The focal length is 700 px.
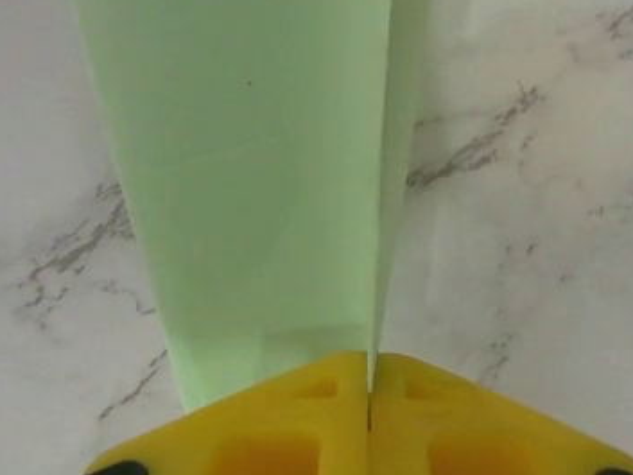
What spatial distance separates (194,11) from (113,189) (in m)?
0.033

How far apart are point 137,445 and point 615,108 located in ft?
0.309

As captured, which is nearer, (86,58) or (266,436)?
(266,436)

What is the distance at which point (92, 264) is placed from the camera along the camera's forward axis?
0.358ft

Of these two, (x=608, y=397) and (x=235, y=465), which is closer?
(x=235, y=465)

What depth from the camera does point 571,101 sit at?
4.66 inches

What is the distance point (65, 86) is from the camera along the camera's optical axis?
0.117 m

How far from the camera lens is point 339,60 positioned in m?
0.116

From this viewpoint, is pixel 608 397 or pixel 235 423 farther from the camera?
pixel 608 397

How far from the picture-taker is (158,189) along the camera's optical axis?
0.112 m

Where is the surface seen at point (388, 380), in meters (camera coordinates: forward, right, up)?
(0.083, 0.008, -0.016)

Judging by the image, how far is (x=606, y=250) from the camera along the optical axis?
11.1cm

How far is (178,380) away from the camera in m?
0.105

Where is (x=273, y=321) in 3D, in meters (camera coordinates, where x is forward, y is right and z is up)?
(0.107, -0.006, -0.012)

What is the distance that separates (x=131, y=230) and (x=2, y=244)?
0.019 meters

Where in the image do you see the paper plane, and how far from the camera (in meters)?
[259, 70], 0.115 meters

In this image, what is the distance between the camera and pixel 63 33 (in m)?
0.120

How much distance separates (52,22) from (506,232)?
0.085m
